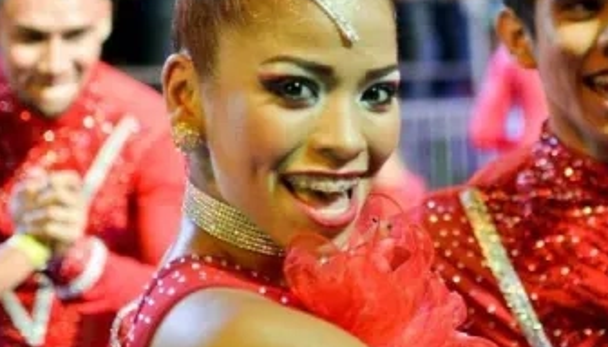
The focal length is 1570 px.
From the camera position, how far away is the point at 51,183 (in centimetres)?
288

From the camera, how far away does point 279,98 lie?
5.57 ft

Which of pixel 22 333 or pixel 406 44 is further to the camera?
pixel 406 44

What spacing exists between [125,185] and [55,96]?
0.25 metres

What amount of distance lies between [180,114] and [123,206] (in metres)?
1.78

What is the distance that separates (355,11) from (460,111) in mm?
10256

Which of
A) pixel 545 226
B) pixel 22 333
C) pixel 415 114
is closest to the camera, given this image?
pixel 545 226

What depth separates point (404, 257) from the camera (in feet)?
5.97

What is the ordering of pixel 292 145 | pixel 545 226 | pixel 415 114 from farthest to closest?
pixel 415 114
pixel 545 226
pixel 292 145

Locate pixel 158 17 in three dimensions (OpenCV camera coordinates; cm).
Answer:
(-92, -98, 995)

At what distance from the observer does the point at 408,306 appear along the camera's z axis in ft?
5.66

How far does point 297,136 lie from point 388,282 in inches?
7.5

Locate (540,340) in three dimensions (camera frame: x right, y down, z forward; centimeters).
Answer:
(36, 26, 241)

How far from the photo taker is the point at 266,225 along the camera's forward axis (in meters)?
1.73

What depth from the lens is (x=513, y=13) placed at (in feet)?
9.12

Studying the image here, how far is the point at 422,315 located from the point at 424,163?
32.9ft

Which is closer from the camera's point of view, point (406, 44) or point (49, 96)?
point (49, 96)

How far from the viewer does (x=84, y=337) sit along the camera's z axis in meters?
3.44

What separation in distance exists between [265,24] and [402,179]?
3.49 metres

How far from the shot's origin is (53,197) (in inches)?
112

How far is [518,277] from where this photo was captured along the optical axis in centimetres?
245

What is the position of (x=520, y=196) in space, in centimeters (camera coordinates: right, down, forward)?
(35, 4, 254)

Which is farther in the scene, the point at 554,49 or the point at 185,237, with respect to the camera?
the point at 554,49
